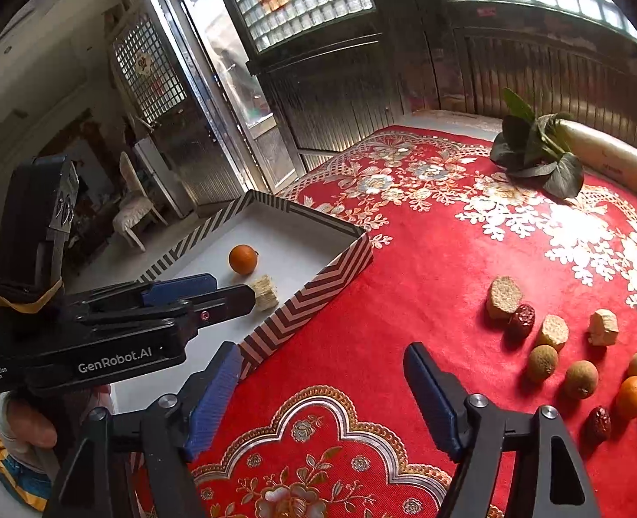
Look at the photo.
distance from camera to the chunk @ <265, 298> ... 23.1 cm
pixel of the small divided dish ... no small divided dish visible
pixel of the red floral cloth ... <425, 251>
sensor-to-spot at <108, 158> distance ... 349.0 cm
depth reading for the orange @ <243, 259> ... 28.1 cm
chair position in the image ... <132, 203>
